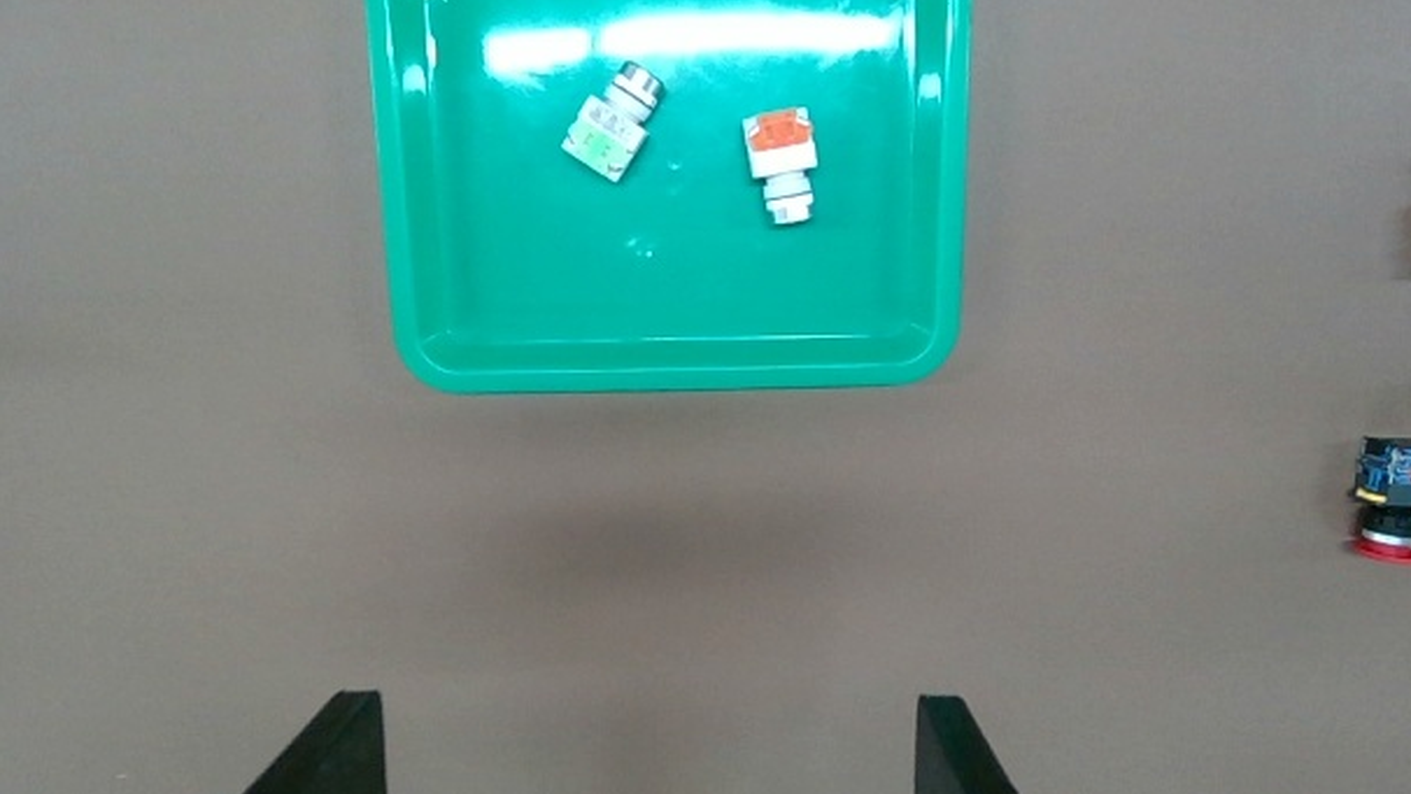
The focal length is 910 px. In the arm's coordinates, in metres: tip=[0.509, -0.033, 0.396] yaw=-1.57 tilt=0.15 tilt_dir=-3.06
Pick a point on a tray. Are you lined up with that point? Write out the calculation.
Tray: pixel (669, 364)
Where the gripper would land: (685, 322)
Gap right in the picture ≈ -0.009 m
Gap up in the picture ≈ -0.021 m
Picture right, in the arm's axes = (cos(yaw), sin(yaw)) = (cos(-1.57), sin(-1.57)) = (0.001, -1.000)
Picture up, in the arm's axes = (-sin(yaw), cos(yaw)) = (1.000, 0.001)
Move = gap right × picture right + gap up × picture up = -0.009 × (0.001, -1.000) + (-0.021) × (1.000, 0.001) = (-0.021, 0.009) m
New position = tip + move = (0.509, -0.033) + (-0.021, 0.009) = (0.488, -0.024) m
Length of the move = √((-0.021)² + 0.009²) = 0.023 m
Lined up (within 0.02 m)? 0.023 ≥ 0.02, so no
